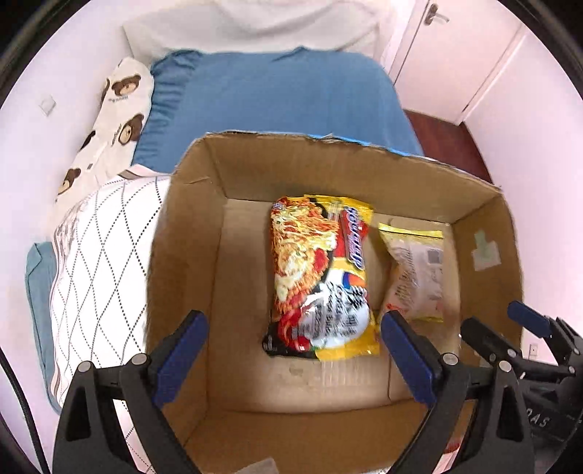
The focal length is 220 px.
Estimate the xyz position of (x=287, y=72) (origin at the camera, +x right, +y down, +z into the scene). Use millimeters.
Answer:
(-28, -800, 807)

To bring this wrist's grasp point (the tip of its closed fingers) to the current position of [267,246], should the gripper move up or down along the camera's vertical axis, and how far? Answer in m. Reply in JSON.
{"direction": "up", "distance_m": 0.034}

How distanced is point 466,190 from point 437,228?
0.267 ft

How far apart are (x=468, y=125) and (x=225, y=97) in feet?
6.52

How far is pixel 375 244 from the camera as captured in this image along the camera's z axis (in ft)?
0.78

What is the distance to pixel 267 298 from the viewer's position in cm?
22.2

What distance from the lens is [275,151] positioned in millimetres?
178

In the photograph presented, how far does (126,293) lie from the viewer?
0.717 ft

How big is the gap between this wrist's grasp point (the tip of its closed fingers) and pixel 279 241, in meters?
0.09

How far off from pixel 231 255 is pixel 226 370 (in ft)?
0.41

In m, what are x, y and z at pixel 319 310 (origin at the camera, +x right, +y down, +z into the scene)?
(0.023, 0.055, 0.188)

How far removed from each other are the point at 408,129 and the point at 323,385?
3.110 feet

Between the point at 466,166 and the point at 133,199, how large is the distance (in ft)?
6.50

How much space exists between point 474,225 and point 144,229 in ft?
1.35

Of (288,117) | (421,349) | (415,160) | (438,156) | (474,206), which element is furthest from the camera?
(438,156)

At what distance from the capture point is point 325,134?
71.5 centimetres

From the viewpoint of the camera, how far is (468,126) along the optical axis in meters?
1.33

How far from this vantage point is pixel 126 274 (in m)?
0.22

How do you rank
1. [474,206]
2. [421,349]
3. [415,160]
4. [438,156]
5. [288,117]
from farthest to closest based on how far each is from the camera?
1. [438,156]
2. [288,117]
3. [474,206]
4. [415,160]
5. [421,349]

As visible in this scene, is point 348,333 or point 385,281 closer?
point 348,333

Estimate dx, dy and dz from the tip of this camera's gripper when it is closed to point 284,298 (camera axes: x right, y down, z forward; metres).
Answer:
(-0.008, 0.012, 0.064)

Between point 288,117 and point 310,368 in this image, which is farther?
point 288,117

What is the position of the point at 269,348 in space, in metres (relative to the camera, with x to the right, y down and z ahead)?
(-0.022, 0.094, 0.192)

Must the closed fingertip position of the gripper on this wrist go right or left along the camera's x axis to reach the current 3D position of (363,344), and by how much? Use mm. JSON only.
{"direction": "right", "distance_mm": 65}

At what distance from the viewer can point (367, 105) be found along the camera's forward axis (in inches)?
30.16

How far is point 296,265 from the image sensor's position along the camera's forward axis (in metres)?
0.20
